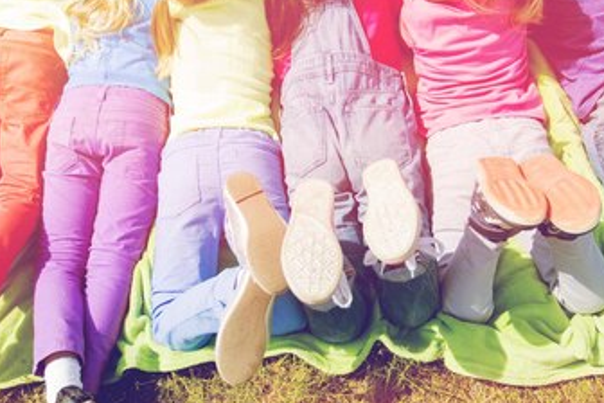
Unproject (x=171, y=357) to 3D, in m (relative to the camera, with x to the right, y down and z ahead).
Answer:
(-0.48, 0.57, 2.75)

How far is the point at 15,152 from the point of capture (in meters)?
2.95

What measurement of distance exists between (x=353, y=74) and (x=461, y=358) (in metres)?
1.13

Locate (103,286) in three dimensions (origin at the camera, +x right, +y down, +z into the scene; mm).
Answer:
(-732, 312, 2739)

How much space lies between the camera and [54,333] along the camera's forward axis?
2.56 metres

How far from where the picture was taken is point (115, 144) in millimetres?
2871

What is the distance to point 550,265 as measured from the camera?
2.71 m

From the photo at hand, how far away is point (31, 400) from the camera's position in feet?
9.16

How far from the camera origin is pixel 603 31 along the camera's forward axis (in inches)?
116

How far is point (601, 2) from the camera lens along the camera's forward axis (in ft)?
9.64

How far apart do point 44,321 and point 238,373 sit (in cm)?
74

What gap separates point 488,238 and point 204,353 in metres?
1.13

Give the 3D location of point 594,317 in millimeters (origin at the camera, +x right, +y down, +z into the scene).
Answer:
(1077, 426, 2669)

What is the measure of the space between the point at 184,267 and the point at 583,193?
1373mm

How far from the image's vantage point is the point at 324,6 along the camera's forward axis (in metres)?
2.94

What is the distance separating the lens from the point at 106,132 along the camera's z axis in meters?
2.86

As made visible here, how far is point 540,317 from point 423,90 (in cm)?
101

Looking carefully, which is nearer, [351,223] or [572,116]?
[351,223]

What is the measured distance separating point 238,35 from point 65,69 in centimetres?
87
